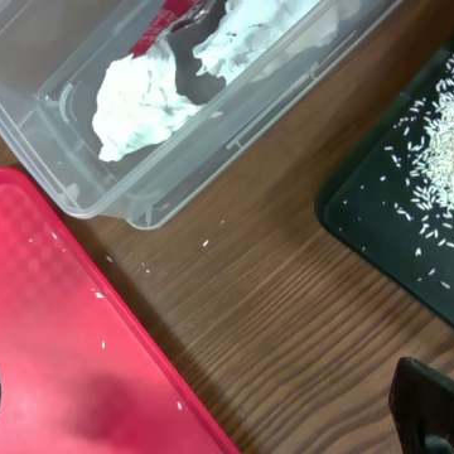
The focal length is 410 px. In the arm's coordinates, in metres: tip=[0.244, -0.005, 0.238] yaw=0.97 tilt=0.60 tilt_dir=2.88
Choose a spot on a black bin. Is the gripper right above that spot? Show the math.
Black bin: pixel (387, 240)
Spot straight below the gripper: (262, 310)
Gap right in the picture ≈ 0.098 m
Gap up in the picture ≈ 0.056 m
Picture right, in the arm's axes = (cos(yaw), sin(yaw)) = (cos(0.97), sin(0.97)) = (0.565, 0.825)
Picture up, in the arm's axes = (-sin(yaw), cos(yaw)) = (-0.825, 0.565)
Move = gap right × picture right + gap up × picture up = 0.098 × (0.565, 0.825) + 0.056 × (-0.825, 0.565) = (0.009, 0.112) m
Target = tip + move = (0.244, -0.005) + (0.009, 0.112) = (0.253, 0.107) m
Length of the move = √(0.009² + 0.112²) = 0.112 m
Lined up (within 0.02 m)? 0.112 ≥ 0.02, so no
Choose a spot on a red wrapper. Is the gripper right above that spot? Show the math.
Red wrapper: pixel (167, 19)
Spot straight below the gripper: (262, 310)
Gap right in the picture ≈ -0.070 m
Gap up in the picture ≈ 0.233 m
Picture right, in the arm's axes = (cos(yaw), sin(yaw)) = (cos(0.97), sin(0.97)) = (0.565, 0.825)
Picture up, in the arm's axes = (-sin(yaw), cos(yaw)) = (-0.825, 0.565)
Move = gap right × picture right + gap up × picture up = -0.070 × (0.565, 0.825) + 0.233 × (-0.825, 0.565) = (-0.232, 0.074) m
Target = tip + move = (0.244, -0.005) + (-0.232, 0.074) = (0.012, 0.069) m
Length of the move = √((-0.232)² + 0.074²) = 0.244 m
Lined up (within 0.02 m)? 0.244 ≥ 0.02, so no
